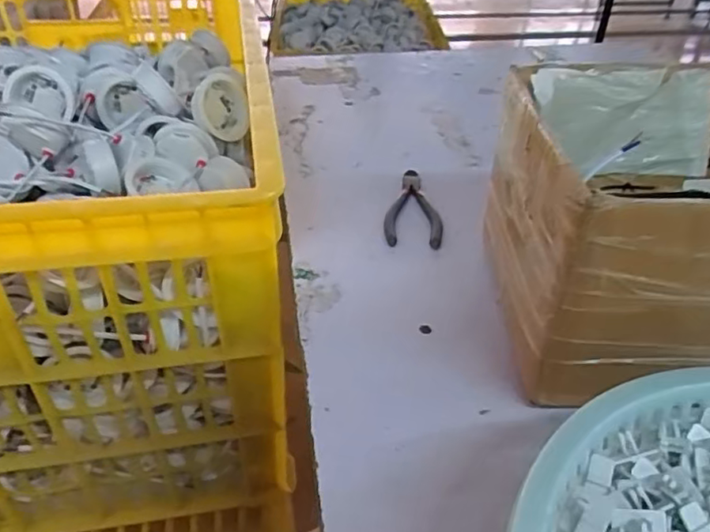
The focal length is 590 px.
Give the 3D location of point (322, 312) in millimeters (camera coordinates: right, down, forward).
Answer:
(-25, 35, 449)

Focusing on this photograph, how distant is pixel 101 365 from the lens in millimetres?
543

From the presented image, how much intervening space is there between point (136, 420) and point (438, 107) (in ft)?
1.649

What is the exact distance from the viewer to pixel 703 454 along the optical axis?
0.258 metres

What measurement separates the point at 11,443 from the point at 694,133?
2.195ft

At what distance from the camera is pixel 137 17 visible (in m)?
1.102

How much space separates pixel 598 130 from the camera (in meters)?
0.431

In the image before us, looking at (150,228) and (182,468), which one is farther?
(182,468)

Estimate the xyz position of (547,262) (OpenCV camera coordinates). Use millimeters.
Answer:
(107, -2, 328)

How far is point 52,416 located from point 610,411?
0.512m

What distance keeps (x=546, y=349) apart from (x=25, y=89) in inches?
24.82

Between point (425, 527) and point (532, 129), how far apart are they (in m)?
0.238

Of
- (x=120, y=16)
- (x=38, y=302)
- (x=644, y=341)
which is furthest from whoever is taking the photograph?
(x=120, y=16)

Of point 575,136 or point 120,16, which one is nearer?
point 575,136

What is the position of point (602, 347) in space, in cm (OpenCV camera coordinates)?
(14.0, 4.6, 33.3)

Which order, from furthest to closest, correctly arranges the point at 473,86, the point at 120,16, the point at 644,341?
the point at 120,16 → the point at 473,86 → the point at 644,341

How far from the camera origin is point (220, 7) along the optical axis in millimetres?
1134

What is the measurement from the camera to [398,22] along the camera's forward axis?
242.8 cm

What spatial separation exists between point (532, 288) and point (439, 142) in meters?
0.368

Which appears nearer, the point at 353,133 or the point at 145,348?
the point at 145,348

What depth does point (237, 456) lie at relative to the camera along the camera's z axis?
0.680 meters

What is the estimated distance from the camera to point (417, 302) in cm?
46.1

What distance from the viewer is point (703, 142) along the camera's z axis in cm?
43.5
